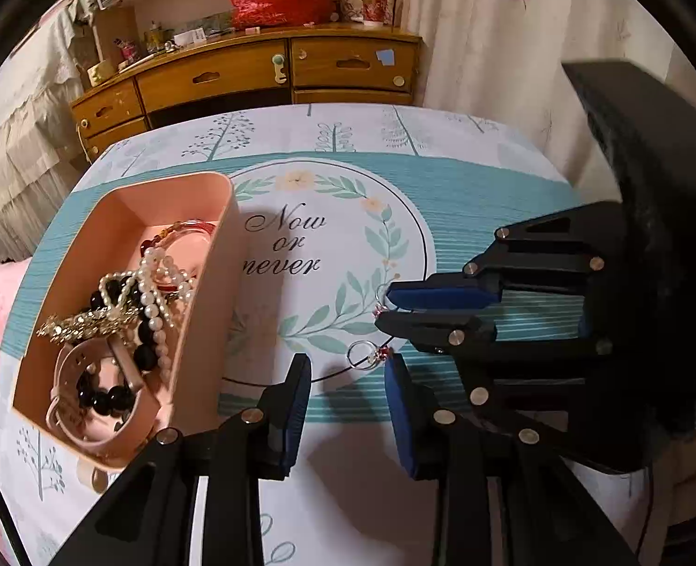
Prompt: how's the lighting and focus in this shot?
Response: Soft indoor light with some shadows on the table, and the image is a bit soft but clear enough to make things out.

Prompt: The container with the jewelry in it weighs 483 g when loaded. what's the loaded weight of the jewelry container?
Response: It weighs 483 g when loaded.

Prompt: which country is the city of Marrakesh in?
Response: Morocco

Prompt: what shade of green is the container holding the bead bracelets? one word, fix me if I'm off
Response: Peach

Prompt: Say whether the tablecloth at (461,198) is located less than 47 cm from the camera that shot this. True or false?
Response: True

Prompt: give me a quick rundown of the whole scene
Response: Black gripper fingers reach over a table with a patterned cloth, near a small ring with red stones. A container of beaded jewelry and a watch-like band sits on the left. Wooden furniture with drawers and pale curtains are in the background.

